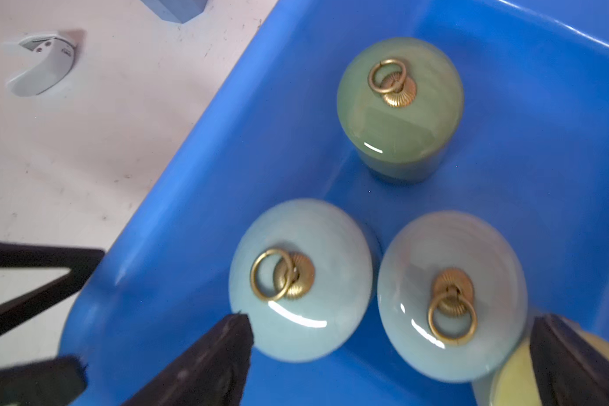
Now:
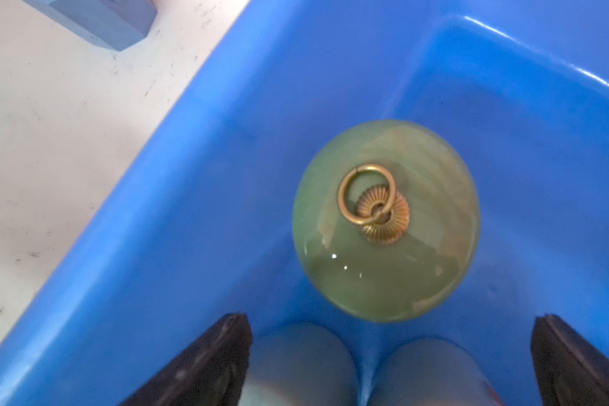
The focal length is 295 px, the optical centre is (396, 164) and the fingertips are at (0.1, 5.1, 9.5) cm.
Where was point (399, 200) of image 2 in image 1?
[408, 80]
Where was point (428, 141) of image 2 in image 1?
[427, 48]
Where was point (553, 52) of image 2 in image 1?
[524, 5]
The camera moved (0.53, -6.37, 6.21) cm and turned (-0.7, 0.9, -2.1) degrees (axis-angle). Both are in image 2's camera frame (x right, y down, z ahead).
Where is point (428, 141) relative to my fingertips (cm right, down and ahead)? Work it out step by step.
Same point in image 1: (427, 48)
Lens distortion: small, but non-square pixels can throw off triangulation
Depth by eye ≈ 13.1 cm
Right of the camera = (x - centre x) × depth / focal length = (428 - 396) × 13.1 / 295 = 1.4 cm
Down from the camera = (y - centre y) × depth / focal length = (141 - 164) × 13.1 / 295 = -1.0 cm
Offset = (right, down, depth) - fingertips = (1.4, -1.0, 13.1) - (0.1, 5.1, 9.5) = (1.3, -6.1, 3.6) cm
Would closing now pinch that exact spot? no
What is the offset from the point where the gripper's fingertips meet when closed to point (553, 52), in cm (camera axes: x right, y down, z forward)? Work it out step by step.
Same point in image 1: (524, 5)
Lens distortion: small, but non-square pixels can throw off triangulation
Depth by eye ≈ 22.8 cm
Right of the camera ≈ 12.2 cm
Down from the camera ≈ -8.1 cm
Offset = (right, down, depth) - fingertips = (12.2, -8.1, 22.8) - (0.1, 5.1, 9.5) = (12.1, -13.2, 13.3) cm
Would closing now pinch that exact spot? no
